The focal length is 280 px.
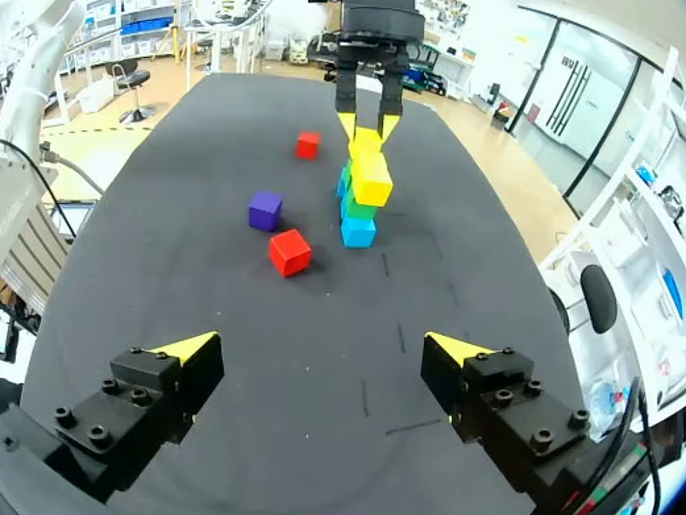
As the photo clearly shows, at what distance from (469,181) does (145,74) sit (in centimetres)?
247.6

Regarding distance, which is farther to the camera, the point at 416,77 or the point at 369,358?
the point at 416,77

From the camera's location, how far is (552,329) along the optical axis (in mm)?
313

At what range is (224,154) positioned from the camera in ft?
1.229

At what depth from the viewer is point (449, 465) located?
0.188 meters

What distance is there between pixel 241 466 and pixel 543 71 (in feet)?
17.042

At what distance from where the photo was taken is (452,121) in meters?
3.011

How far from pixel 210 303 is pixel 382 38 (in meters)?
0.286

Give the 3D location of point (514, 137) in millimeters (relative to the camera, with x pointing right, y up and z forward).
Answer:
(2779, 1868, 3555)

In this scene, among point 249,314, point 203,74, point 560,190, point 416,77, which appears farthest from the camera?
point 416,77

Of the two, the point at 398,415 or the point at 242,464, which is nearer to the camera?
the point at 242,464

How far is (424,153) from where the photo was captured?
523 millimetres

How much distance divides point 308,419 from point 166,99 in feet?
9.981

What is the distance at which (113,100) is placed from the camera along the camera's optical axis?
1.925 m

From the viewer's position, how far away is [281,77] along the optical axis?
2.103 ft

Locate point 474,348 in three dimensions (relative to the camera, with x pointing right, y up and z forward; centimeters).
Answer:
(4.6, -3.2, 8.6)

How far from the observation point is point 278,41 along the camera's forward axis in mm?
3160

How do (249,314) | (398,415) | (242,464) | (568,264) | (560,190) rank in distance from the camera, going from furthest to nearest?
(560,190) → (568,264) → (249,314) → (398,415) → (242,464)

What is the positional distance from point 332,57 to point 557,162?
4200 millimetres

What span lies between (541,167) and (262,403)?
4.299 m

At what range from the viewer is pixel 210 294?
24.2 cm

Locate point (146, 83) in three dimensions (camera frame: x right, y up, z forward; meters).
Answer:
(-2.383, 2.080, 2.251)

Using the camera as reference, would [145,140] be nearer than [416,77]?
Yes
